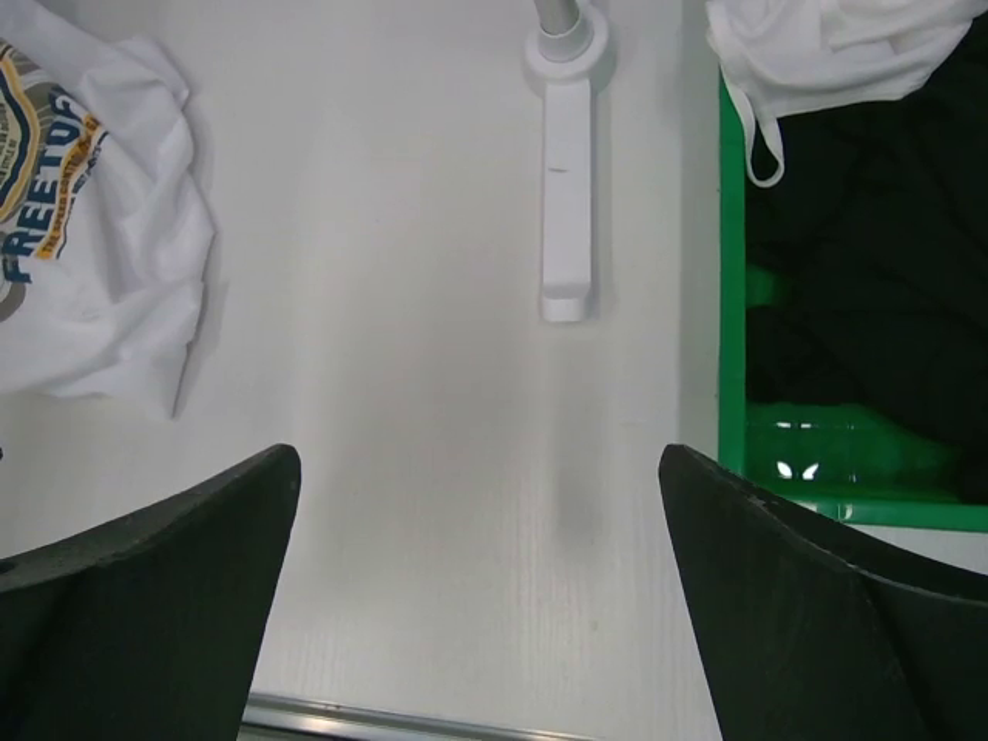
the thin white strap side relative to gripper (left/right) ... right
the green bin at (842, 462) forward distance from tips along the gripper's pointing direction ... 0.090 m
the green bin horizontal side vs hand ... right
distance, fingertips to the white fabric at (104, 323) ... 0.365 m
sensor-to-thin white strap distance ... 0.318 m
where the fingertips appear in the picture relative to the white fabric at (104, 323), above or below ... below
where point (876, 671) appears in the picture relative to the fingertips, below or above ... below
